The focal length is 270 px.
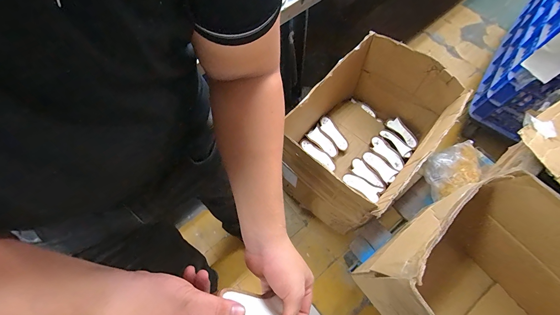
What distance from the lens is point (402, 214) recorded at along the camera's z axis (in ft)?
3.376

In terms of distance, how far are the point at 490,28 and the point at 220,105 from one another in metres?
2.257

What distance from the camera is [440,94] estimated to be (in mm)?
1096

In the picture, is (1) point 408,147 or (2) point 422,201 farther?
(1) point 408,147

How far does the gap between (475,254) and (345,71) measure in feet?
2.985

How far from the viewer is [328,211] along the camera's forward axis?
1.081 metres

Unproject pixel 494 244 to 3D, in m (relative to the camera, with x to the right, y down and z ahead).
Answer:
(0.636, 0.258, 0.793)

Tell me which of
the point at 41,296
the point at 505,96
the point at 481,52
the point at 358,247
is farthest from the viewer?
the point at 481,52

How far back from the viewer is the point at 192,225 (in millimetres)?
1286

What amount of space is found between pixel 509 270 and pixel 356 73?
94.6 cm

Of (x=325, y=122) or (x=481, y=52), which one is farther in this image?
(x=481, y=52)

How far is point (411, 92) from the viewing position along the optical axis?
1.229 m

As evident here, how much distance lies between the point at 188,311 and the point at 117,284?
80 mm

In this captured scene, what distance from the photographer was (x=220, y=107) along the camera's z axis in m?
0.374

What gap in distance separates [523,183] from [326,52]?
1.614 meters

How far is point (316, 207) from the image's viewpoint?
112.1 cm

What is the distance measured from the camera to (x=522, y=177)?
603 mm

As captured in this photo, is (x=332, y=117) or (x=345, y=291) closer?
(x=345, y=291)

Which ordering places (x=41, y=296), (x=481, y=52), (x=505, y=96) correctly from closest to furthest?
(x=41, y=296), (x=505, y=96), (x=481, y=52)

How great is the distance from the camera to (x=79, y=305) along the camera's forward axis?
0.268m

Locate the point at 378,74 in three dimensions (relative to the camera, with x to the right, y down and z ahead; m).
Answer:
(0.476, -0.402, 1.295)

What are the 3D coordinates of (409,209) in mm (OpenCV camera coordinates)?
(495, 198, 1023)

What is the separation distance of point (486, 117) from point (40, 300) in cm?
162.2
